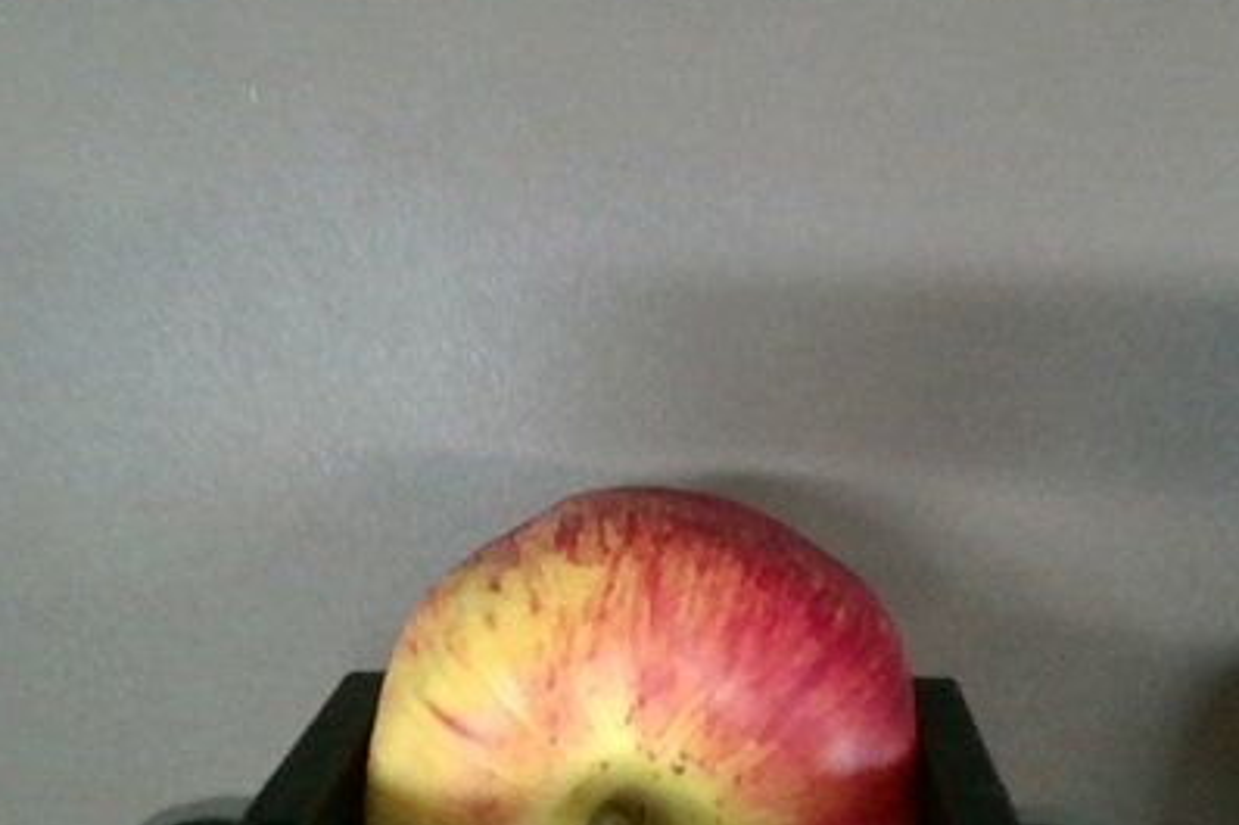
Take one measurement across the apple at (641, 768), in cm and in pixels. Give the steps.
Physical size ≈ 6.0 cm
Edge pixels: (368, 768), (913, 768)
Size in the image = 913 − 368 = 545 px
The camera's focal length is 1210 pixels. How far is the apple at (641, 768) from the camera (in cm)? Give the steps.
Distance from the camera = focal length × physical size ÷ size in the image = 1210 × 6.0 ÷ 545 = 13.3 cm
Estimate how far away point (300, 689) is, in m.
0.20
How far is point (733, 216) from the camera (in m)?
0.20
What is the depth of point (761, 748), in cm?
12.9
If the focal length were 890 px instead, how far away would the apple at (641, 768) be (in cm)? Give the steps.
Distance from the camera = focal length × physical size ÷ size in the image = 890 × 6.0 ÷ 545 = 9.8 cm
